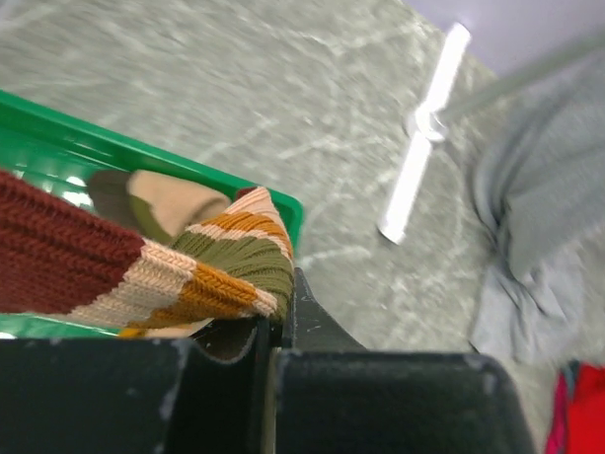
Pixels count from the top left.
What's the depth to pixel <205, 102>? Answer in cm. 44.9 cm
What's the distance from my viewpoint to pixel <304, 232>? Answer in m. 0.472 m
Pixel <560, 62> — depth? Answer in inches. 15.1 in
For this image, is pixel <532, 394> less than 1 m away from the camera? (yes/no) yes
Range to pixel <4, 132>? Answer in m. 0.361 m
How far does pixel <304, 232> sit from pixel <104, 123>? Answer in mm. 250 mm
